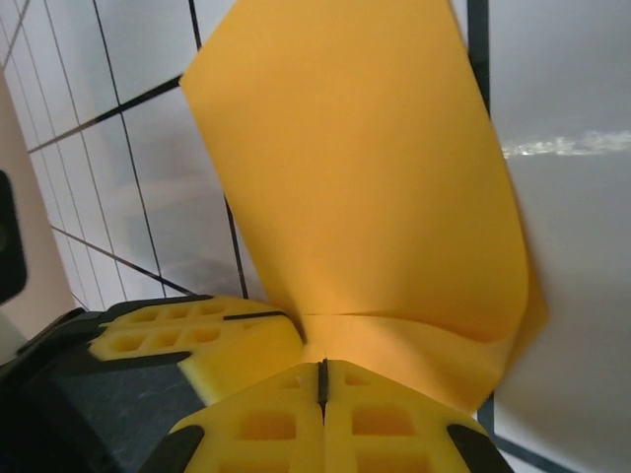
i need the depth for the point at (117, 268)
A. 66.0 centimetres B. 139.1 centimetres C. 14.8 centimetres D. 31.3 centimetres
D
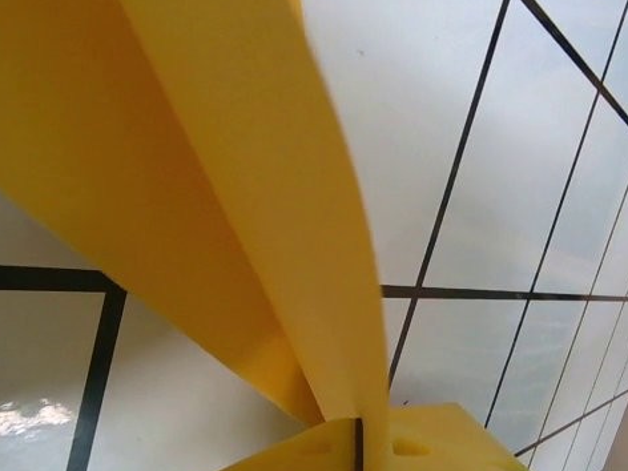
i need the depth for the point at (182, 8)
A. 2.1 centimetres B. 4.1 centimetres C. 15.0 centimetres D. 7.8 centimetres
D
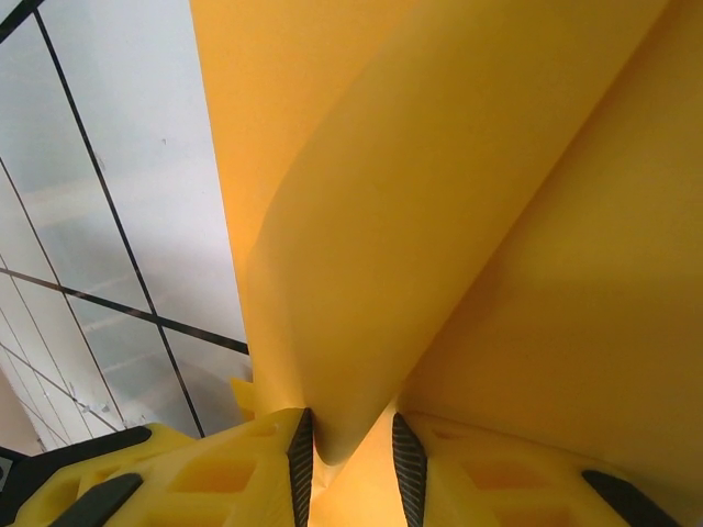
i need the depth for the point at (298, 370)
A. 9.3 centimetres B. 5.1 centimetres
A
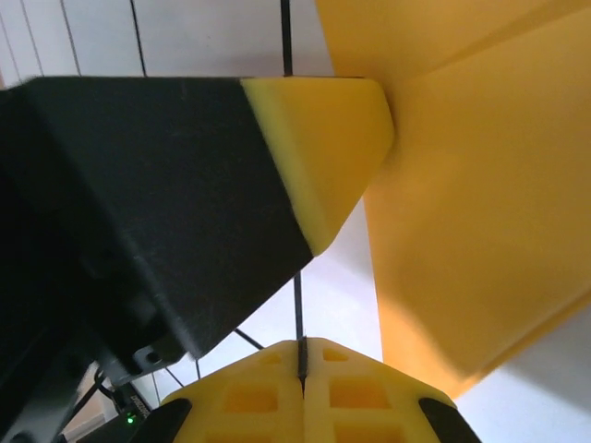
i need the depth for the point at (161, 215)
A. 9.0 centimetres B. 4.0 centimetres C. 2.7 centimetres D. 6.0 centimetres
D
